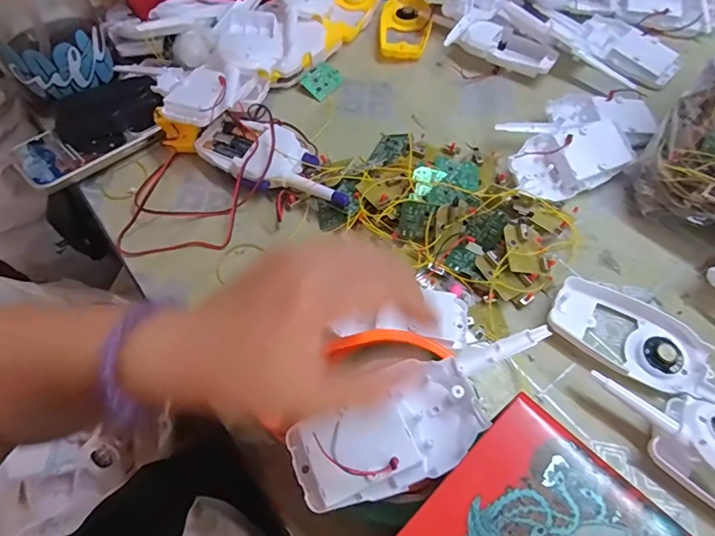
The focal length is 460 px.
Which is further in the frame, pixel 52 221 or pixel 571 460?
pixel 52 221

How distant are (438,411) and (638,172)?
30.2 cm

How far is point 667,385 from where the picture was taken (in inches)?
13.38

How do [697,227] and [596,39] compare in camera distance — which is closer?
[697,227]

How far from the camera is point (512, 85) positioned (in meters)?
0.498

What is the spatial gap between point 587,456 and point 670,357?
6.18 inches

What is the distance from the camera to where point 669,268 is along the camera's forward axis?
0.395 m

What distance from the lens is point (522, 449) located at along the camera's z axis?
236 mm

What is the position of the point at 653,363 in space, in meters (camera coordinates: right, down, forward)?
(0.222, 0.071, 0.351)

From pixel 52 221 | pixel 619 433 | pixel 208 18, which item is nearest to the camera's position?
pixel 619 433

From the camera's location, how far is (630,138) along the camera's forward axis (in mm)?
444

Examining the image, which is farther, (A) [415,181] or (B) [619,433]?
(A) [415,181]

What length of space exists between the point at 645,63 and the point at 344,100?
1.060 ft

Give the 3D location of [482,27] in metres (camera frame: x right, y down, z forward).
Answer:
(0.138, -0.268, 0.511)

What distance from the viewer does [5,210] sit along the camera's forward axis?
706mm

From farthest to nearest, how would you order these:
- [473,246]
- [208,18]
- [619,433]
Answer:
[208,18] > [473,246] > [619,433]

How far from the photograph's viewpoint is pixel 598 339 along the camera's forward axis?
363mm

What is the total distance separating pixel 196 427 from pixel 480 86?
0.541m

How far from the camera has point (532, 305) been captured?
37.6 centimetres

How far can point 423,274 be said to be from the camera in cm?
38.8

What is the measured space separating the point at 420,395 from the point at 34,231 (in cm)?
78.8

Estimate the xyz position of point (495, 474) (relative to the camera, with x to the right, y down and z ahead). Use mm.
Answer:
(69, 103, 231)

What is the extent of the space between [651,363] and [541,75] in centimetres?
32.2
